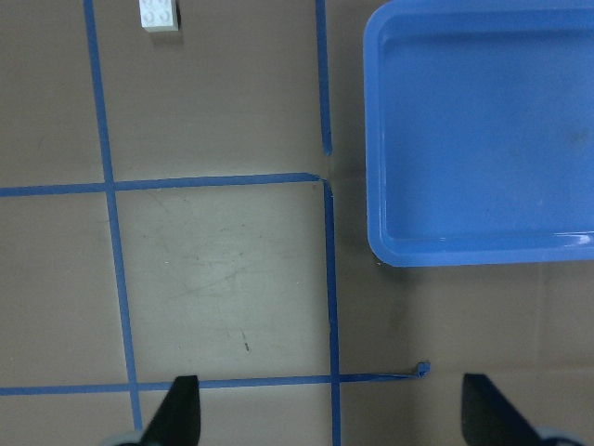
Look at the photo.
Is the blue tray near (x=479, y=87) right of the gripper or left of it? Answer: right
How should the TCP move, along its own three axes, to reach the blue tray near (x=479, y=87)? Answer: 18.0 cm right, then 17.1 cm up, then 31.6 cm forward
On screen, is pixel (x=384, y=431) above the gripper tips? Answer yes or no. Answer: no
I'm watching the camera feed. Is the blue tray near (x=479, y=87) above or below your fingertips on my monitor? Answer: above
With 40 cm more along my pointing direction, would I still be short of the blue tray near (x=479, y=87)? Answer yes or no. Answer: no
